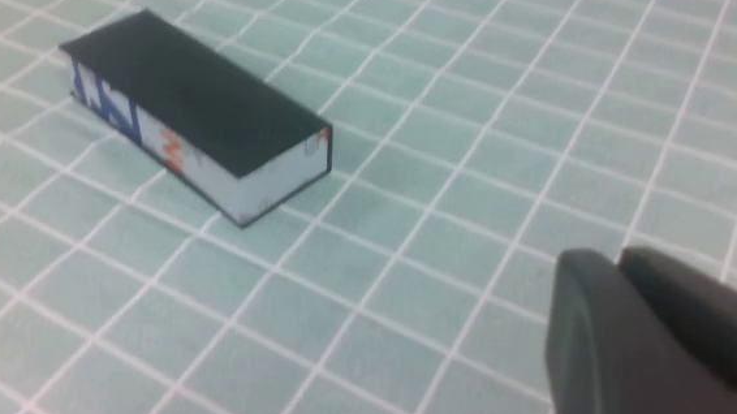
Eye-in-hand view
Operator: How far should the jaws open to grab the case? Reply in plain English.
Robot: Roughly 0.074 metres.
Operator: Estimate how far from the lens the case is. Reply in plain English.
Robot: I'd estimate 0.450 metres.
